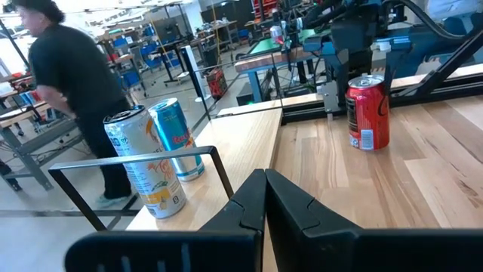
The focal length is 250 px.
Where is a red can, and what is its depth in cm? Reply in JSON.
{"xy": [366, 97], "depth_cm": 37.8}
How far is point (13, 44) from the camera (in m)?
3.210
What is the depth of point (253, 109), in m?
0.722
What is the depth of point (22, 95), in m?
2.670
